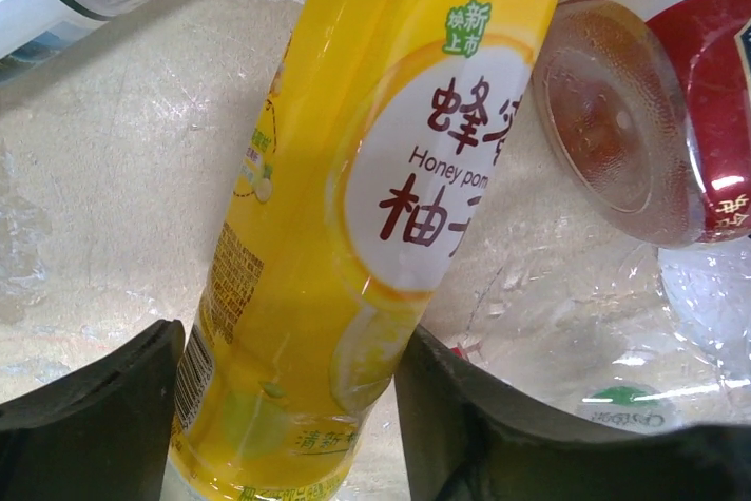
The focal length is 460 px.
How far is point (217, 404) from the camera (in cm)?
10.9
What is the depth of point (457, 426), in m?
0.082
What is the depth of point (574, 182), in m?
0.149
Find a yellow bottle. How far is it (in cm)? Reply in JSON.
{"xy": [404, 73], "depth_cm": 8.5}
